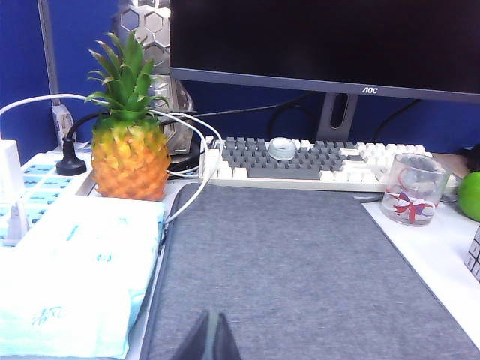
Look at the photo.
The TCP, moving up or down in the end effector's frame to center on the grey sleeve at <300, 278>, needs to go 17.3cm down.
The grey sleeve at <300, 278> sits 26.3cm from the gripper's fingertips.
